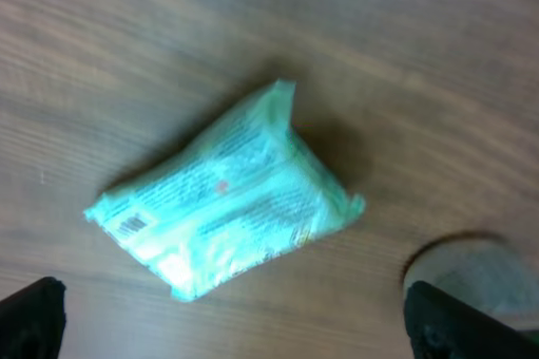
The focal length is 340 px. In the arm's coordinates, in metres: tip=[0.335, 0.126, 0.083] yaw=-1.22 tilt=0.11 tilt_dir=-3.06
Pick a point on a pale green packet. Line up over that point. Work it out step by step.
Pale green packet: pixel (242, 199)
Where the gripper would land: (247, 183)
Error right in the picture: about -0.002 m
Error up in the picture: about -0.009 m
Picture right, in the arm's axes = (cos(yaw), sin(yaw)) = (cos(-1.22), sin(-1.22)) = (0.344, -0.939)
Picture up, in the arm's axes = (-sin(yaw), cos(yaw)) = (0.939, 0.344)
Move = error right * picture right + error up * picture up = -0.002 * (0.344, -0.939) + (-0.009) * (0.939, 0.344) = (-0.009, -0.001) m
Goal = tip + move = (0.335, 0.126) + (-0.009, -0.001) = (0.326, 0.125) m
Length of the move = sqrt((-0.009)^2 + (-0.001)^2) = 0.009 m
Lined up already (within 0.02 m)? 0.009 < 0.02, so yes
